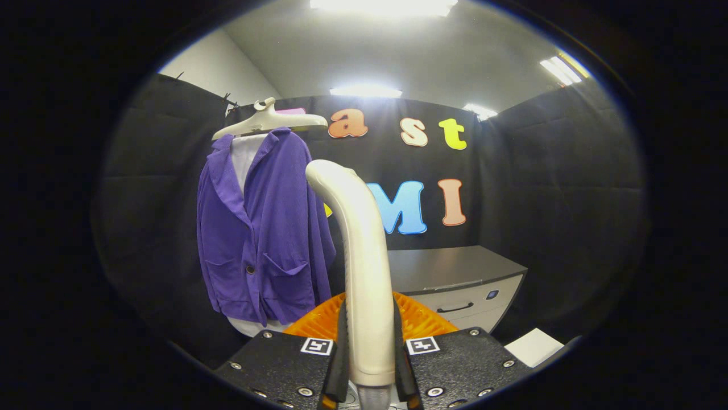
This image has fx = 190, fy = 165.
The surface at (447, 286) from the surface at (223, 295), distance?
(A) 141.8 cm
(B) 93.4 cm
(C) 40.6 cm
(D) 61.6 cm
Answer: D
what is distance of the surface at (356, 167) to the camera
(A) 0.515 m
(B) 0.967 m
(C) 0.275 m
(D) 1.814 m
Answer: B
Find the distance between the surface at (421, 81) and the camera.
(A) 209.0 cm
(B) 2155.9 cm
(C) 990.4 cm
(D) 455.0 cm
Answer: A
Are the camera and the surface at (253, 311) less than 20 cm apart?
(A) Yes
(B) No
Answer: B
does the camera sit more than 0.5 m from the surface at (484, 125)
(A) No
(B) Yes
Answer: B
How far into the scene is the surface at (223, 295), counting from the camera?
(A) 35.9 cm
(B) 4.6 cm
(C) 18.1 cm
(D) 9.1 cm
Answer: A
